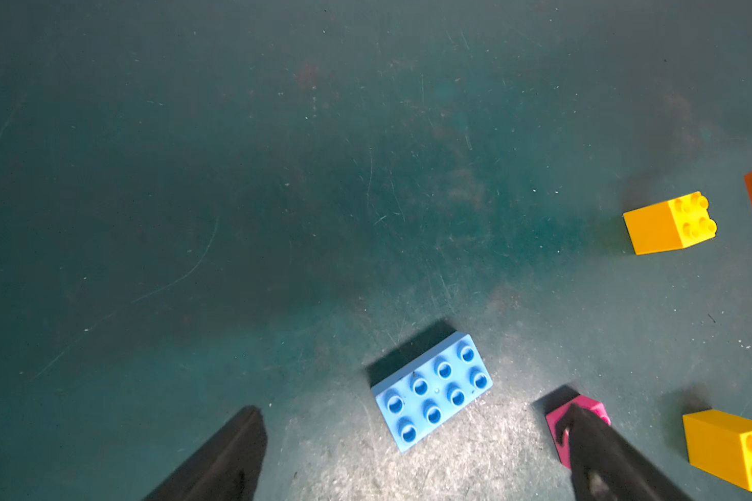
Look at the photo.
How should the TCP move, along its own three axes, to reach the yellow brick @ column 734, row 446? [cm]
Measured from the fingertips in the end effector's frame, the yellow brick @ column 734, row 446 lies 20.4 centimetres to the right, 12.2 centimetres down and 7.7 centimetres forward.
